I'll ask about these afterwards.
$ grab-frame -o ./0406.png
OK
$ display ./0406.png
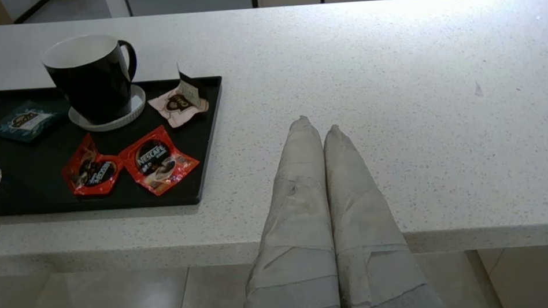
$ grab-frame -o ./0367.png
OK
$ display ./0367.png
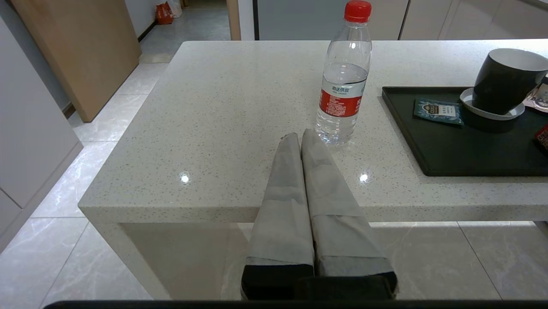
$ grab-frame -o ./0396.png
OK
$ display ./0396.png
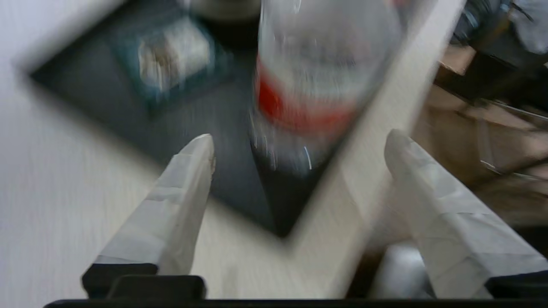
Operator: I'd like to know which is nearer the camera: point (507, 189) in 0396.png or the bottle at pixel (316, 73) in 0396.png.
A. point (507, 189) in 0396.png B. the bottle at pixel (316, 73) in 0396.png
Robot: B
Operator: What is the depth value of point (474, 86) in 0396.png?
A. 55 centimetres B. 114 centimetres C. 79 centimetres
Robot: B
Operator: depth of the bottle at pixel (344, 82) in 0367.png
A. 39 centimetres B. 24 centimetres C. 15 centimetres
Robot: A
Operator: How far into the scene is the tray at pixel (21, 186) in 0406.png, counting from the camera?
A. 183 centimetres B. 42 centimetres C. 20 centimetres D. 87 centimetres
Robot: B
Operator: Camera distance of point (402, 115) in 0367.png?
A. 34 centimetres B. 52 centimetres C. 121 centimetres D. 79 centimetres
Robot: B
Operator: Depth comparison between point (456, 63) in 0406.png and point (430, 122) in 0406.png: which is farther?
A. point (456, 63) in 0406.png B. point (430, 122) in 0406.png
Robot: A
